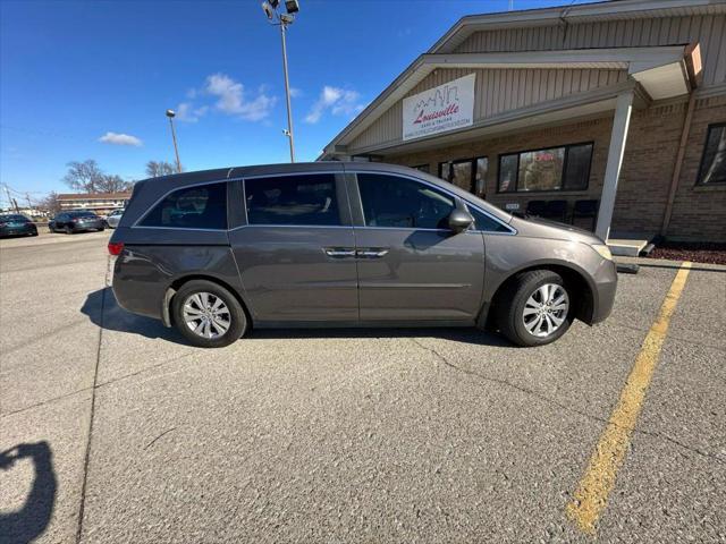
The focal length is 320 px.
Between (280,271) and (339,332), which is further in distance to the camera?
(339,332)

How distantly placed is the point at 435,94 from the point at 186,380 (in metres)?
9.30

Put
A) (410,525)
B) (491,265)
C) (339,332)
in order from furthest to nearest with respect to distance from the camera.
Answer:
(339,332)
(491,265)
(410,525)

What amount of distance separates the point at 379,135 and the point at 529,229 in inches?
392

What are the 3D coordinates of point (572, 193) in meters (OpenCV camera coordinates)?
(5.92, -2.23, 9.03)

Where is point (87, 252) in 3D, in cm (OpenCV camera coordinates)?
(-930, -67, 1080)

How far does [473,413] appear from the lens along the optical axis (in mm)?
2186

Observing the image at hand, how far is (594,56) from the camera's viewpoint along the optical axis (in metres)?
5.64

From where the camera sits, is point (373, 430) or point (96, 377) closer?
point (373, 430)

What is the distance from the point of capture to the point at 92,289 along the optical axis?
5.74m

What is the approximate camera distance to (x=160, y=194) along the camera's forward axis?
10.3ft

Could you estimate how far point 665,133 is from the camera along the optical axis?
7.25m

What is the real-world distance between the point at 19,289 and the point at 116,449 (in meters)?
6.31

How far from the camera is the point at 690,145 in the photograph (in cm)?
698

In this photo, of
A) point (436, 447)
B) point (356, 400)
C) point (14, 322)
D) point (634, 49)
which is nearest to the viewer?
point (436, 447)

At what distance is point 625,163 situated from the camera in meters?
7.90

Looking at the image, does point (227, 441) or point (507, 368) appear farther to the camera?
point (507, 368)

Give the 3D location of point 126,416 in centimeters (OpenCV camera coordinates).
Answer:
(-170, 104, 230)

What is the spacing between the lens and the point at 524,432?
200 cm

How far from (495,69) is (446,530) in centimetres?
884

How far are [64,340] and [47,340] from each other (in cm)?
20

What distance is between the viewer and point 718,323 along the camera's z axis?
3.33 metres

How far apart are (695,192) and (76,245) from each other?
2010cm
